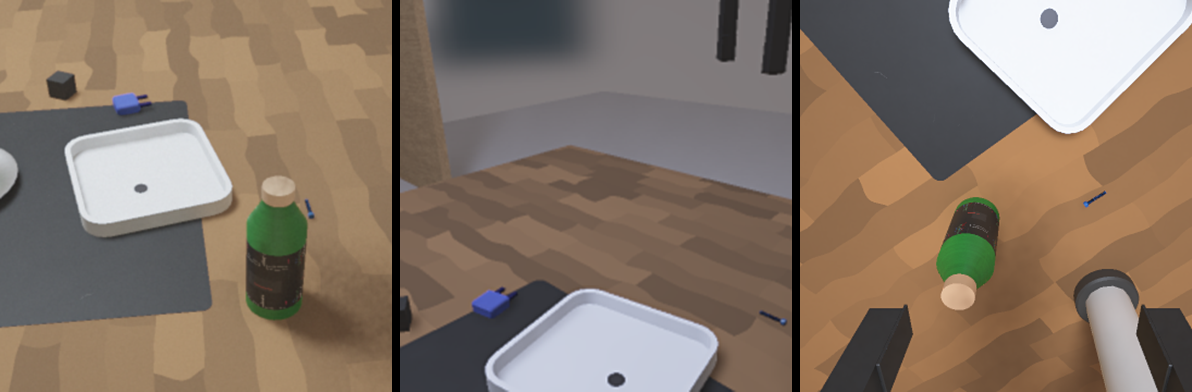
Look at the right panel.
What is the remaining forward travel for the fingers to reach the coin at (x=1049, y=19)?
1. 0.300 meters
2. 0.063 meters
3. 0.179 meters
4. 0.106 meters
1
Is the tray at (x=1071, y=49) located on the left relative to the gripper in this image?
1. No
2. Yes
1
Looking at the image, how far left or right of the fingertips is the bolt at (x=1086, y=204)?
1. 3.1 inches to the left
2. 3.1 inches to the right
2
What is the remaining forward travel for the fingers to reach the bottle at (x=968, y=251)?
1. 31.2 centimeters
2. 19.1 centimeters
2
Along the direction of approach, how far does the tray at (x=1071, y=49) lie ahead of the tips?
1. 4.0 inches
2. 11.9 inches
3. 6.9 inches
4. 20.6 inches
2
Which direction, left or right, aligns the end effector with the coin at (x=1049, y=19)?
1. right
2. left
1
